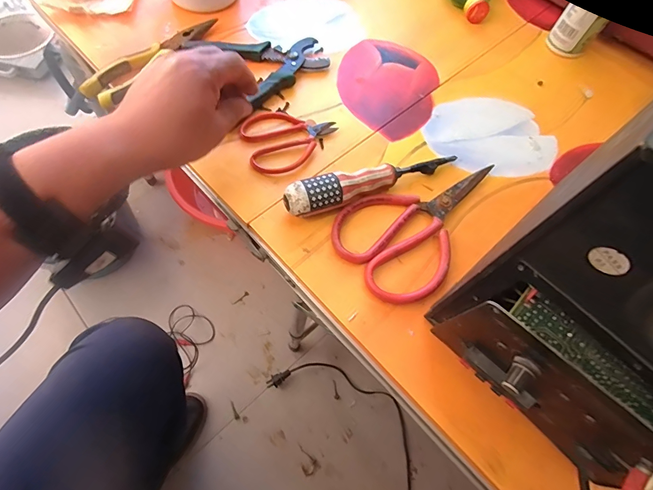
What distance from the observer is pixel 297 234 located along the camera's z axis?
0.360 m

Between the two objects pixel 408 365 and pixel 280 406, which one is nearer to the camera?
pixel 408 365

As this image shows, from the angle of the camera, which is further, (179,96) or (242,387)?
(242,387)

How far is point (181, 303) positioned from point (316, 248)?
2.094ft

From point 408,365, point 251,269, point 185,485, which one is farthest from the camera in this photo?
point 251,269

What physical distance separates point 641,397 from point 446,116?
328 mm

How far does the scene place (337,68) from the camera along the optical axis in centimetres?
46.6

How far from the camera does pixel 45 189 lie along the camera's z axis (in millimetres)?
239

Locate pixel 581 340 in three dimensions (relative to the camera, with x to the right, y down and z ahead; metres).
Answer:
(0.141, 0.053, 0.221)

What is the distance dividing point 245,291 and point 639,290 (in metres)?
0.803

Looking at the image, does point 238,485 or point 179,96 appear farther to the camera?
point 238,485

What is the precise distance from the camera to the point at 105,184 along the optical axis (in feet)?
0.860

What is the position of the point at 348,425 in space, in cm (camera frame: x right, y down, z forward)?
(4.1, 36.5, 76.7)

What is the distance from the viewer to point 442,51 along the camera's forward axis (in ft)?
1.636

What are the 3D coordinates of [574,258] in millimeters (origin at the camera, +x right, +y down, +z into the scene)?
(118, 6, 190)

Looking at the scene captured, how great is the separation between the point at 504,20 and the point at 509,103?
0.156 meters

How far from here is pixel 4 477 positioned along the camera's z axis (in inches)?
12.77

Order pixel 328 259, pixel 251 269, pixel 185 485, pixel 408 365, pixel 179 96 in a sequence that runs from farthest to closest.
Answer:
pixel 251 269 > pixel 185 485 > pixel 328 259 > pixel 408 365 > pixel 179 96

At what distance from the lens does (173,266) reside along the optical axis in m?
0.911

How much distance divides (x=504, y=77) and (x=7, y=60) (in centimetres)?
140.3

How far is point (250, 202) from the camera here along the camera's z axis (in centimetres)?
37.3

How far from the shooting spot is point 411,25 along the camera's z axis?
1.685 feet

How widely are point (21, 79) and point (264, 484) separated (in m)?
1.363
